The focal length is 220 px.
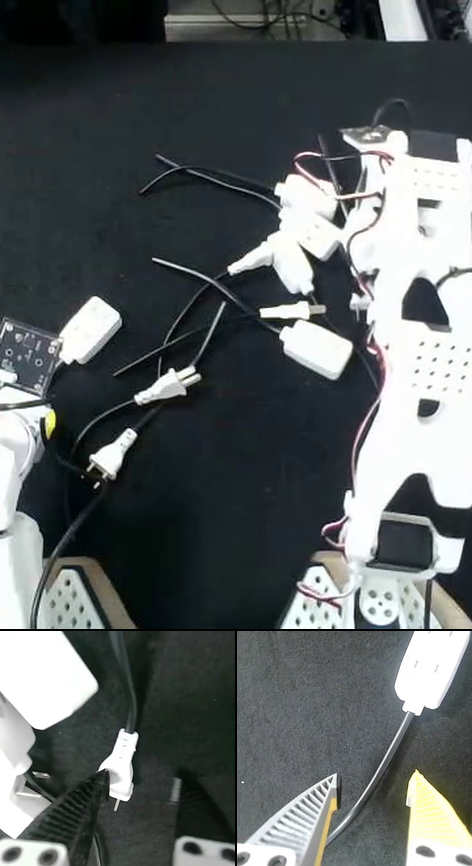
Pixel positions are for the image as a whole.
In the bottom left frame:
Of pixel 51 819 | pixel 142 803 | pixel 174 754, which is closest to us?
pixel 51 819

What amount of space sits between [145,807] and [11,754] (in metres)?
0.08

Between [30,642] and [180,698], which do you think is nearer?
[30,642]

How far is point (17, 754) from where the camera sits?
4.03 inches

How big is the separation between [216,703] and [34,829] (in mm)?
89

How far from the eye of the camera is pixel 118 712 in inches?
3.99

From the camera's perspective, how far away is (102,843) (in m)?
0.17

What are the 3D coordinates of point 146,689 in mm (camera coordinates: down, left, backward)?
(-25, -12, -93)

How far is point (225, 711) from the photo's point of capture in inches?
3.74

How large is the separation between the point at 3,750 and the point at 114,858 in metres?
0.14

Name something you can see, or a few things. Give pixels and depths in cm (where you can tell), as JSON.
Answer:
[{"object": "large white socket block", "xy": [33, 675]}, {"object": "small white two-prong plug", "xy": [121, 770], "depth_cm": 11.5}]

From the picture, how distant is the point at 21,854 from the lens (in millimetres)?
73

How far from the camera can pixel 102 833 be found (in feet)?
0.54

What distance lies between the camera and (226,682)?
0.287 ft

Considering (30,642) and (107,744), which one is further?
(107,744)

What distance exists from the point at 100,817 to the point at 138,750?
6.4 centimetres

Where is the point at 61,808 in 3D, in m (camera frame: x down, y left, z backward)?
(0.026, 0.024, -0.097)

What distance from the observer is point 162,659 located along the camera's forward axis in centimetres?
8.5
